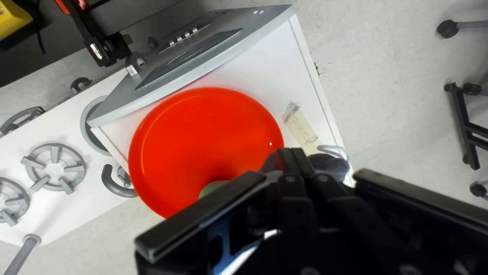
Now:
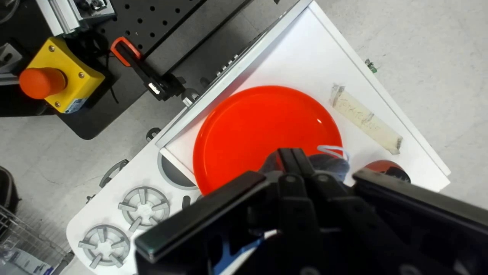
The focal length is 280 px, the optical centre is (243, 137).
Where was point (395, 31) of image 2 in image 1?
[344, 43]
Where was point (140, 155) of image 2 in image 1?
[60, 108]
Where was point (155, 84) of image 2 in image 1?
[99, 47]
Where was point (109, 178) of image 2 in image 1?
[15, 126]
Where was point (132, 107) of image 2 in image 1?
hidden
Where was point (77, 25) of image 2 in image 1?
out of view
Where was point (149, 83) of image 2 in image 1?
[91, 44]
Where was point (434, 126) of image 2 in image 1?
[352, 136]
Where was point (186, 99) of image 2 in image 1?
[130, 67]
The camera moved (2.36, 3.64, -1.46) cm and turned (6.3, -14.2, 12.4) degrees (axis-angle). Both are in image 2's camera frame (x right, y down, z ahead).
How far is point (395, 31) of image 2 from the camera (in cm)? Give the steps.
Same point in image 1: (344, 43)
Lens distortion: small
Corrected for the turn = (344, 43) rotated by (-6.3, 14.2, -12.4) degrees = (403, 38)
Parallax in x = 403 - 395 = 8 px, too small to triangulate
Depth by eye ~ 110.4 cm
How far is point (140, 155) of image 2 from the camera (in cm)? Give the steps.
Same point in image 1: (60, 108)
Lens distortion: small
Corrected for the turn = (60, 108) rotated by (-6.3, 14.2, -12.4) degrees = (148, 169)
Parallax in y = 169 - 155 = 14 px
Pixels from centre = 169 - 137 = 32 px
Depth = (focal length * move down - pixels from centre * move ahead) / parallax = (280 * 3.64 - 32 * (-1.46)) / 14 = (1019.2 - (-46.72)) / 14 = 1065.92 / 14 = 76.1 cm
